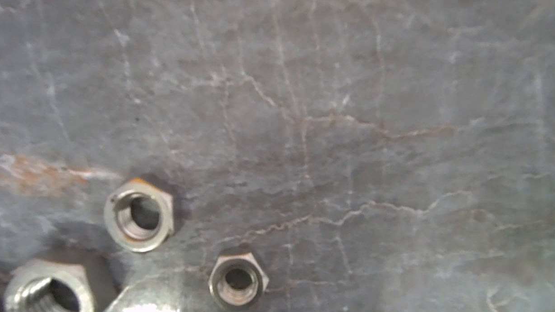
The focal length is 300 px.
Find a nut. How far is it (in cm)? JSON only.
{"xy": [140, 206], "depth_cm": 9.0}
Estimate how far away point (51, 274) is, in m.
0.08
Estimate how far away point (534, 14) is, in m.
0.09
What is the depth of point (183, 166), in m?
0.09
